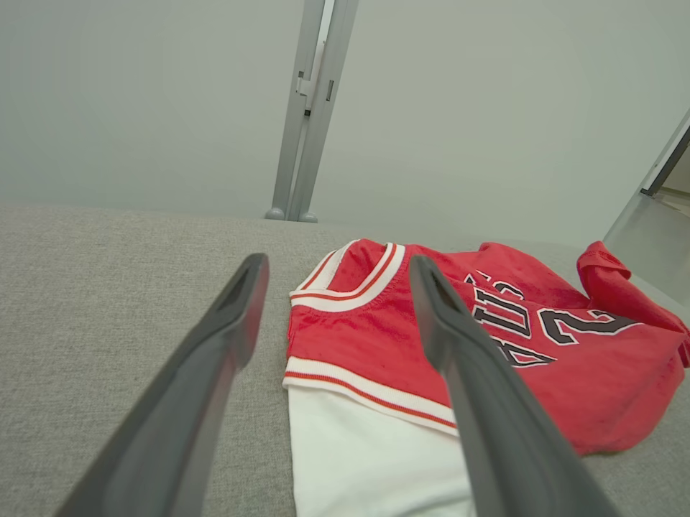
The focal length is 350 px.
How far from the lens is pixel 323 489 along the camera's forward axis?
173 mm

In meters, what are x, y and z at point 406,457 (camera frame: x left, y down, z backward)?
(-0.033, 0.108, -0.193)

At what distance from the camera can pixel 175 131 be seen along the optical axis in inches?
22.84

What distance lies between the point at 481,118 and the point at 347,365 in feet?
2.253

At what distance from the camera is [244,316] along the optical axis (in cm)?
8.0

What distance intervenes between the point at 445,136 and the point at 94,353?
717mm

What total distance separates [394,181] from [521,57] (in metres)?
0.343

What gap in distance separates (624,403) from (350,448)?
18.9cm

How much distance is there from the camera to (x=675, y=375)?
0.925 ft

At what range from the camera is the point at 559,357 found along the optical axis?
277 millimetres

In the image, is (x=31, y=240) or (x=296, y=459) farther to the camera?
(x=31, y=240)

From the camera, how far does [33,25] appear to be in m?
0.442

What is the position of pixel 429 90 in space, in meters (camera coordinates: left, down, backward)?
(-0.163, -0.325, -0.667)

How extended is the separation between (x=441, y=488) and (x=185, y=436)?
17.2 centimetres

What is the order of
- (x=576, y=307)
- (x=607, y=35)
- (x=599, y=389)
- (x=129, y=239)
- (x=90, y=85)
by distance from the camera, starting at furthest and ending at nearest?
(x=607, y=35), (x=90, y=85), (x=576, y=307), (x=129, y=239), (x=599, y=389)

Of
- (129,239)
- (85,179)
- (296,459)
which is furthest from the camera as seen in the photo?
(85,179)

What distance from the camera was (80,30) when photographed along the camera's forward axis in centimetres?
46.3

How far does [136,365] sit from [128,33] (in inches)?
20.90

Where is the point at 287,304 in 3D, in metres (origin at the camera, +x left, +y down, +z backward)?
(0.046, 0.036, -0.279)

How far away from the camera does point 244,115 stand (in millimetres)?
600

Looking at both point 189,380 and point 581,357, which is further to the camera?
point 581,357

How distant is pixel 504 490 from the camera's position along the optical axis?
0.056 m

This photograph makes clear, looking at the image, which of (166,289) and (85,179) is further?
(85,179)
